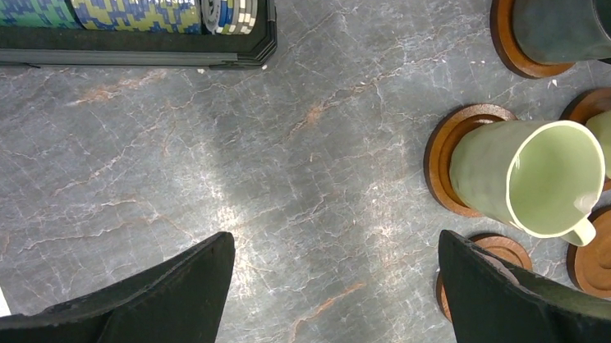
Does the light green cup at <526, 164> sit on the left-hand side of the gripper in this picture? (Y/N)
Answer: N.
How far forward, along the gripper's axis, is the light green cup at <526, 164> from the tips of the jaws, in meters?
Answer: 0.148 meters.
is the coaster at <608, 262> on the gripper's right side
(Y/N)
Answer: Y.
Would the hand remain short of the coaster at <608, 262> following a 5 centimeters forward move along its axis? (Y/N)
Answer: Y.
